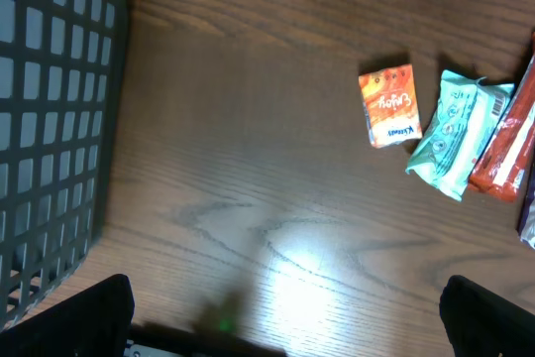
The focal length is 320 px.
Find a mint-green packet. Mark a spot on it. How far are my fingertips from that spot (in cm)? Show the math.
Where the fingertips would meet: pixel (282, 292), depth ≈ 9.5 cm
Mint-green packet: pixel (472, 103), depth ≈ 30.4 cm
Ahead = object depth − fingertip depth = 30.4 − 9.5 = 20.9 cm
Right of the fingertips ≈ 17.8 cm
Down from the fingertips ≈ -10.5 cm
Straight-line distance = √(ahead² + right² + down²) = √(20.9² + 17.8² + (-10.5)²) = 29.4 cm
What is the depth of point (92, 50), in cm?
29.4
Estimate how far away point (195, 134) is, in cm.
37.7
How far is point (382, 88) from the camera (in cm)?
31.6
